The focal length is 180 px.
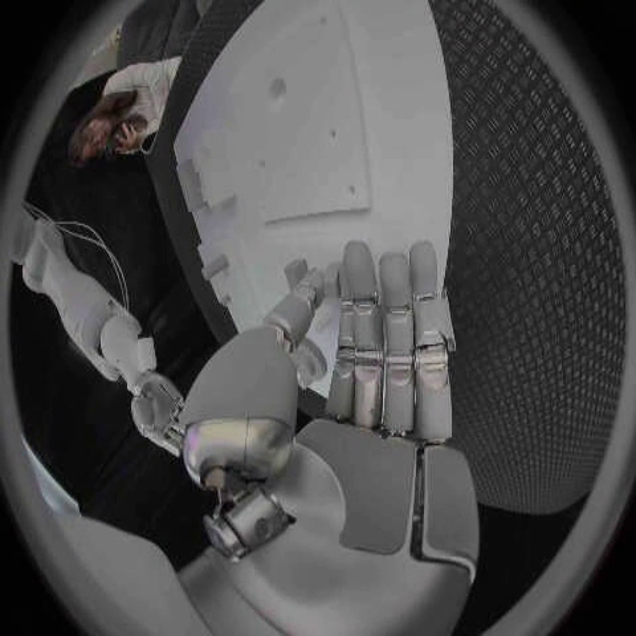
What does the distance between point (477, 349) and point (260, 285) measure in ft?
0.797

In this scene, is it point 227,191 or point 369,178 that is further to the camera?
point 227,191

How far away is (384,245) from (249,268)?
0.577ft

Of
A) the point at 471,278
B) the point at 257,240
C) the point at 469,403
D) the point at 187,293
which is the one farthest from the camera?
the point at 187,293

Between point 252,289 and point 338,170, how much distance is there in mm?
188

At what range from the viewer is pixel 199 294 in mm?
519

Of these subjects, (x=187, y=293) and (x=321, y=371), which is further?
(x=187, y=293)

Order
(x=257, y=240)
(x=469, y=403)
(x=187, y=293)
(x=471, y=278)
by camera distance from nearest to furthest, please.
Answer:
(x=471, y=278), (x=469, y=403), (x=257, y=240), (x=187, y=293)

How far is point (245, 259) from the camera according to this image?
22.1 centimetres

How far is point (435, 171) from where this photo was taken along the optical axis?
75 mm

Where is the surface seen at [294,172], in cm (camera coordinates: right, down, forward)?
(-1.9, -8.7, 11.7)

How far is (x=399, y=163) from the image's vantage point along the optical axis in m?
0.084

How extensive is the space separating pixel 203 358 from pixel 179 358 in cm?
18.1

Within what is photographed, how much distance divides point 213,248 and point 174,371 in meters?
1.212

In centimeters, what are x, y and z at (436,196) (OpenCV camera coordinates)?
(6.6, -5.6, 8.2)

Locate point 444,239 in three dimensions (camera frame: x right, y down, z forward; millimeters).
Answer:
(75, -39, 91)

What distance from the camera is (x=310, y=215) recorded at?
0.135m

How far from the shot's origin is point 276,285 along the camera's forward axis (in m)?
0.207

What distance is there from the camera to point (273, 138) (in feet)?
0.360

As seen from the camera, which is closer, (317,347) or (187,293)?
(317,347)

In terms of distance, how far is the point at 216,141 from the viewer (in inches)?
5.42

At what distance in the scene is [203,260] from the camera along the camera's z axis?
11.43 inches

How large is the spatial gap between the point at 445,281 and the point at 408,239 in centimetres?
3.6
